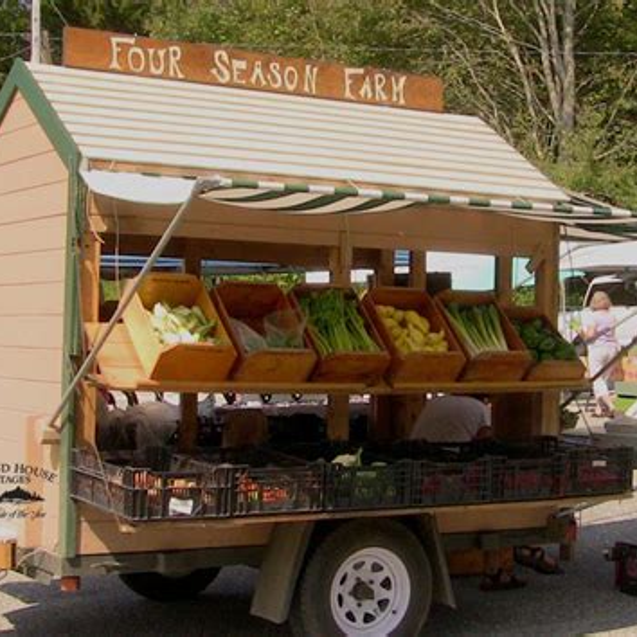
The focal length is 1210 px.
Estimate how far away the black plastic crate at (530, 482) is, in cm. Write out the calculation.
Edges: (492, 480), (560, 478)
Real span ~ 35.4 cm
Span in pixels = sqrt((560 - 492)**2 + (480 - 478)**2) = 68 px
Depth = focal length * real span / span in pixels = 1210 * 35.4 / 68 = 629.9 cm
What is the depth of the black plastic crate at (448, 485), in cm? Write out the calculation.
Edges: (415, 481), (491, 477)
Real span ~ 38.8 cm
Span in pixels = sqrt((491 - 415)**2 + (481 - 477)**2) = 76 px
Depth = focal length * real span / span in pixels = 1210 * 38.8 / 76 = 617.7 cm
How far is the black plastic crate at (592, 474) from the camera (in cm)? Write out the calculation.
Edges: (560, 478), (632, 478)
Real span ~ 39.4 cm
Span in pixels = 632 - 560 = 72 px
Depth = focal length * real span / span in pixels = 1210 * 39.4 / 72 = 662.1 cm
